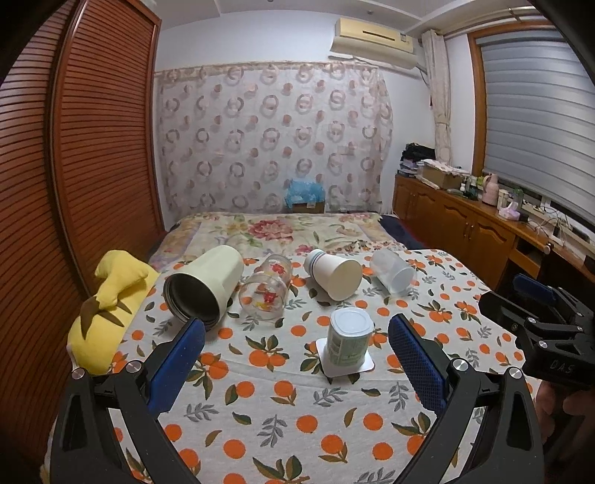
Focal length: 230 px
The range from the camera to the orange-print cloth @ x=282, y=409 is 0.20 meters.
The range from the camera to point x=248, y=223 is 1.40 meters.
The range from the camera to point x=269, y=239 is 1.22 meters.
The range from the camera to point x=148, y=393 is 0.05 meters.
